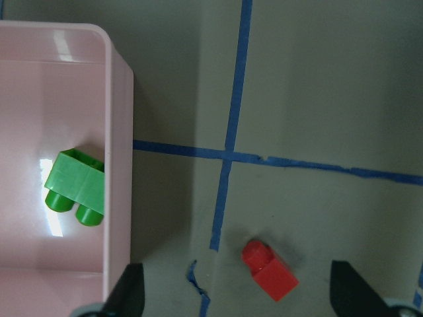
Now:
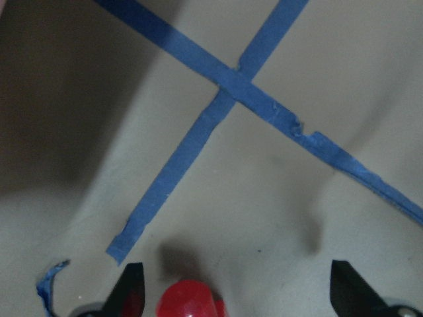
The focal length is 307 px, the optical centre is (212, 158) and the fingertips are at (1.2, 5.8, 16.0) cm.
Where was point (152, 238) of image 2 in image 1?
[226, 233]
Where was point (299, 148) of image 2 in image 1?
[265, 166]
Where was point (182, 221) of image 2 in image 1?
[235, 219]
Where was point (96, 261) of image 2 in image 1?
[207, 254]
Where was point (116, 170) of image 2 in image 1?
[198, 210]
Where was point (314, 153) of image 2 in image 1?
[273, 165]
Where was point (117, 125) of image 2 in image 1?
[191, 192]
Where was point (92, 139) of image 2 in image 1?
[183, 203]
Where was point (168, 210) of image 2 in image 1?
[226, 217]
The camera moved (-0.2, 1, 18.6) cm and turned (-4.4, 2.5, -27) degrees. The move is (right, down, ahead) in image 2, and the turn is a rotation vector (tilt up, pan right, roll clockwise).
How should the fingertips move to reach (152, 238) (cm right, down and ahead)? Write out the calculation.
Same point in image 1: (226, 233)
Lens distortion: small
Without the rotation = (226, 233) rotated by (4.4, -2.5, 27) degrees = (183, 204)
Parallax in y = 204 - 238 = -34 px
Pixels from centre = 204 - 158 = 46 px
Depth = (focal length * move down - pixels from centre * move ahead) / parallax = (307 * 1 - 46 * 18.6) / (-34) = (307 - 855.6) / (-34) = -548.6 / (-34) = 16.1 cm
Right of the camera = (x - centre x) * depth / focal length = (152 - 212) * 16.1 / 307 = -3.1 cm
Down from the camera = (y - centre y) * depth / focal length = (238 - 158) * 16.1 / 307 = 4.2 cm
From the fingertips = (right, down, depth) - fingertips = (-3.1, 4.2, 16.1) - (1.2, 5.8, 16.0) = (-4.3, -1.6, 0.1) cm
Would closing now pinch that exact spot? maybe
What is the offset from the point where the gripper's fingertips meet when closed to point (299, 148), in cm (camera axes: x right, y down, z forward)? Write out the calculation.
Same point in image 1: (265, 166)
Lens distortion: small
Without the rotation = (265, 166) rotated by (4.4, -2.5, 27) degrees = (248, 163)
Parallax in x = 248 - 299 = -51 px
Pixels from centre = 248 - 212 = 36 px
Depth = (focal length * move right - pixels from centre * move ahead) / parallax = (307 * (-0.2) - 36 * 18.6) / (-51) = (-61.4 - 669.6) / (-51) = -731 / (-51) = 14.3 cm
Right of the camera = (x - centre x) * depth / focal length = (299 - 212) * 14.3 / 307 = 4.1 cm
Down from the camera = (y - centre y) * depth / focal length = (148 - 158) * 14.3 / 307 = -0.5 cm
From the fingertips = (right, down, depth) - fingertips = (4.1, -0.5, 14.3) - (1.2, 5.8, 16.0) = (2.9, -6.3, -1.7) cm
Would closing now pinch that exact spot? no
